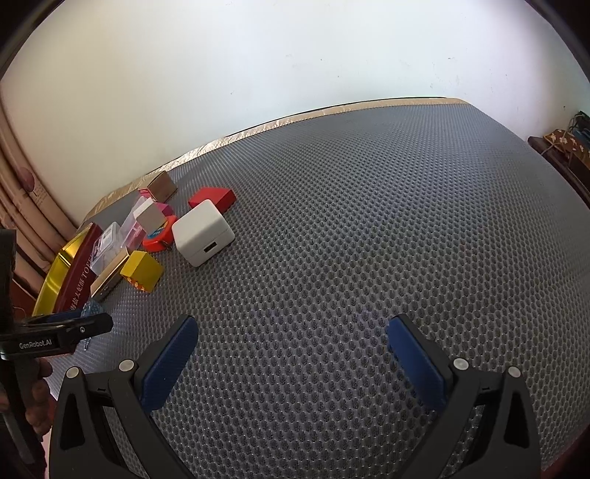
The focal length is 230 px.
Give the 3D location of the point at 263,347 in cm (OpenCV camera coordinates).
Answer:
(-2.0, 6.3, 13.6)

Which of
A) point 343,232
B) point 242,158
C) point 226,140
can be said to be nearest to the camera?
point 343,232

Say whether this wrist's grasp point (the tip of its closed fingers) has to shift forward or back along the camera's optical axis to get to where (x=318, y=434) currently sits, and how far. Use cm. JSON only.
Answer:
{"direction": "back", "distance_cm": 3.8}

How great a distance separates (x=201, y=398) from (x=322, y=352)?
0.087m

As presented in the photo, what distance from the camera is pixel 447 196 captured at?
0.174 metres

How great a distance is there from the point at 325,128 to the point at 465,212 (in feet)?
0.902

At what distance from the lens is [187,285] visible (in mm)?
189

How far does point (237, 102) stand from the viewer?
44.7 centimetres

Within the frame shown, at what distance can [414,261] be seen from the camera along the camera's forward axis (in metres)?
0.145

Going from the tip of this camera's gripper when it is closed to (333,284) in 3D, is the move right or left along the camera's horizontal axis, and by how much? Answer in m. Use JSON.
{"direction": "right", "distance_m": 0.026}

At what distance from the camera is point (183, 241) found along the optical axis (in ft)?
0.577

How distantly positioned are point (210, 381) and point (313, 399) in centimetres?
7.0

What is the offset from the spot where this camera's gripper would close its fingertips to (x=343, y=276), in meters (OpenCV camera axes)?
(0.033, -0.018, 0.026)

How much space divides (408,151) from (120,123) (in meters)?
0.706

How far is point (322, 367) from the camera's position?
0.119m

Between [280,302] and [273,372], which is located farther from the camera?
[280,302]

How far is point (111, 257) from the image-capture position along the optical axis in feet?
0.770

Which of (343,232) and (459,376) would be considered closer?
(459,376)

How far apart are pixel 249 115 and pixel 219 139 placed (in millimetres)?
94

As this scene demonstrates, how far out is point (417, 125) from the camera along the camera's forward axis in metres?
0.286

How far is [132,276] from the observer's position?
0.572 feet

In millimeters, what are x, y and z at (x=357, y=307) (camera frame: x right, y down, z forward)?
(40, 37, 138)

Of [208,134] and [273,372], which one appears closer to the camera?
[273,372]

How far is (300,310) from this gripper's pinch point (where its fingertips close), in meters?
0.018

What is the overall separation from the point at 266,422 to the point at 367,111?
1.543ft

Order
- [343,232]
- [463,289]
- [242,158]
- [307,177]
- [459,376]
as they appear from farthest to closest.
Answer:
[242,158], [307,177], [343,232], [463,289], [459,376]

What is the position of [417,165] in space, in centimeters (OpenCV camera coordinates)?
(13.9, -9.5, 21.6)
